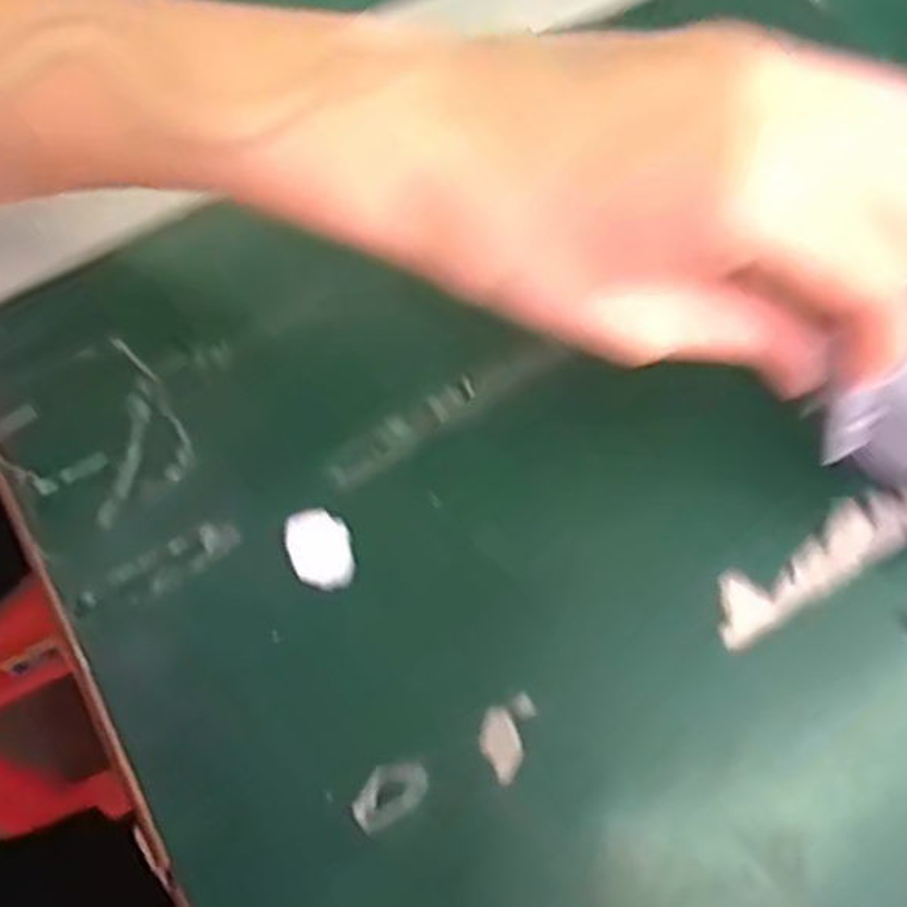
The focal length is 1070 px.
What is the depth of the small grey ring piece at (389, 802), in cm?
28.4
